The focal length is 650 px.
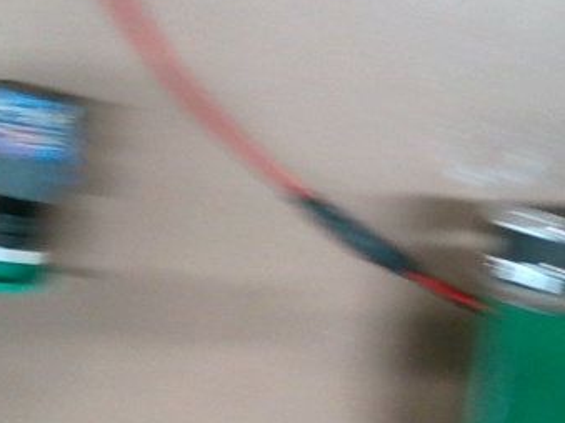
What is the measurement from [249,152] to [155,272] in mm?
67

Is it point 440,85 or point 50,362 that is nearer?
point 440,85

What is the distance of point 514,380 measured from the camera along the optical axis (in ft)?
0.756

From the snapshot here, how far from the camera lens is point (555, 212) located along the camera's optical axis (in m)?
0.284

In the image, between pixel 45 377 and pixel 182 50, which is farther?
pixel 45 377

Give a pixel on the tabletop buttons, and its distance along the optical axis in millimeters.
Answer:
[7,189], 236 millimeters

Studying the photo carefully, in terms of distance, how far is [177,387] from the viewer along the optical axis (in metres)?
0.295

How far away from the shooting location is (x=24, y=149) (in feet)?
0.762

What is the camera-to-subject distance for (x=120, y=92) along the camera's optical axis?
256mm

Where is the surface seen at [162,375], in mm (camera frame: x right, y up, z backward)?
(-55, -75, -293)

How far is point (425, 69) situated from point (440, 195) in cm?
5.4

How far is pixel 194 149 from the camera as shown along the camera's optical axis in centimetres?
26.4

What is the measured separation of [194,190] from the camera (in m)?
0.269

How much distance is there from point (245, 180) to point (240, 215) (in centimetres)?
1.5

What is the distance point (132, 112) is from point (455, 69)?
0.131m

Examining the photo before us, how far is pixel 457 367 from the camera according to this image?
303mm

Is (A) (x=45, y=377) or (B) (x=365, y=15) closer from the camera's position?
(B) (x=365, y=15)

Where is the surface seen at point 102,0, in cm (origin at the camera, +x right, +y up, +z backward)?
(-6.9, 8.1, -24.5)
